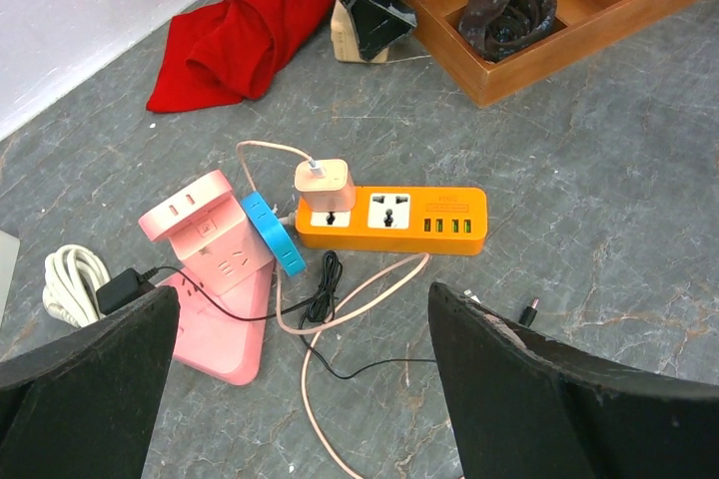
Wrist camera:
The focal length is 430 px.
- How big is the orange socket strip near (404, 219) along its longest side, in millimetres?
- It comes to about 157mm.
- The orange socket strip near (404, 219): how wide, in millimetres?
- About 56mm.
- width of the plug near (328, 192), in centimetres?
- I'd estimate 4.6cm.
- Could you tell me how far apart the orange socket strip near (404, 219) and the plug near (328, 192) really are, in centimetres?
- It comes to 7.1cm.
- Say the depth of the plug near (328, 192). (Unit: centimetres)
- Close to 33.9cm.
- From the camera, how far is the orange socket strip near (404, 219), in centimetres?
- 35.9cm from the camera.
